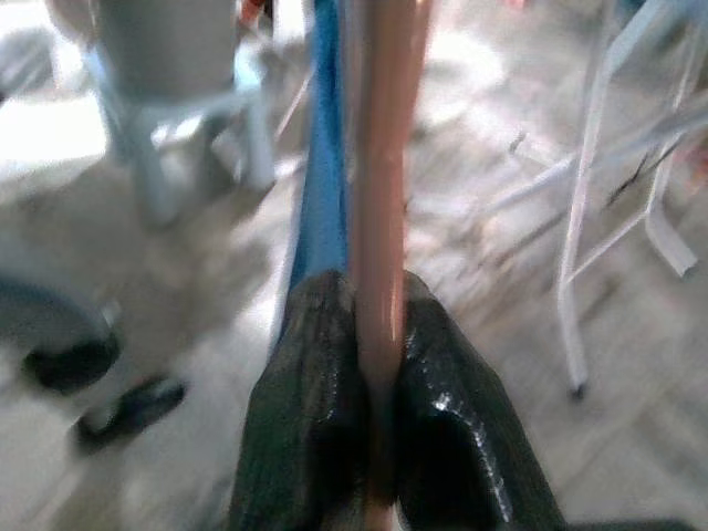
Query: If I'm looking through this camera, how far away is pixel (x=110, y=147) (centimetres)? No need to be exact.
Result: 110 cm
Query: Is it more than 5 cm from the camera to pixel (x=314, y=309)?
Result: yes
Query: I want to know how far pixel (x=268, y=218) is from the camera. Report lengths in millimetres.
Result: 1093 mm
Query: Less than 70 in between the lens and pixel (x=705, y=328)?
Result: yes
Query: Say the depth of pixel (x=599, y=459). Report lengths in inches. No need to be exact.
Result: 34 in
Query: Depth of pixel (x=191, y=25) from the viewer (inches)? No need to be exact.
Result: 33 in
